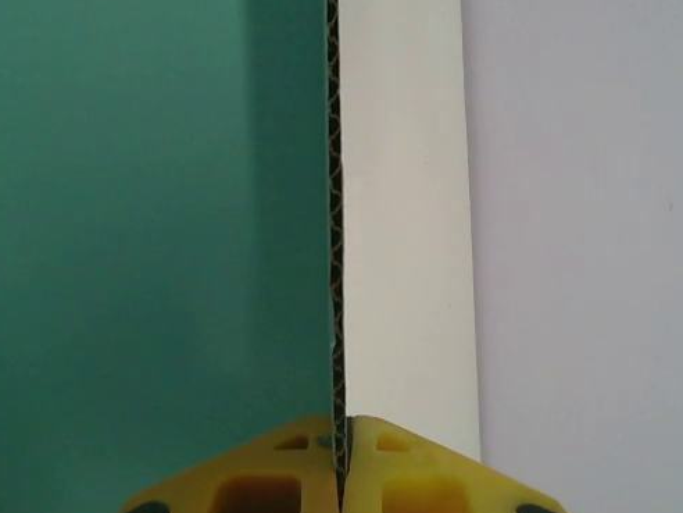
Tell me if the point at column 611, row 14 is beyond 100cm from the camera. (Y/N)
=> N
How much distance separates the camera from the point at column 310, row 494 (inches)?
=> about 2.7in
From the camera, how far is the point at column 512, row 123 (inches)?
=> about 20.1in
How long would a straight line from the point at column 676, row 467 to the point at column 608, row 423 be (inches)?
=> about 2.6in
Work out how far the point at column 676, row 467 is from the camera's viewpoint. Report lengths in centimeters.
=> about 49.6cm
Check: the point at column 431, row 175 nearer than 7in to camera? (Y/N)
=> N
